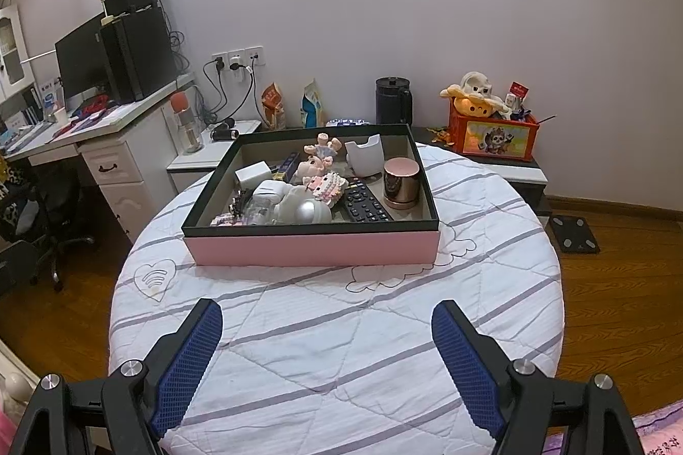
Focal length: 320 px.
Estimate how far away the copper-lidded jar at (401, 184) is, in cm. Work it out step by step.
Real size ≈ 6.5 cm
Opposite edges: (401, 157), (401, 209)
Apparent size = 209 - 157 = 52 px
Depth = focal length · real size / apparent size = 320 · 6.5 / 52 = 40.0 cm
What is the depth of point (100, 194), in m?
1.96
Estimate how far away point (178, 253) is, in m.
0.38
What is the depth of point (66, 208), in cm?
126.1
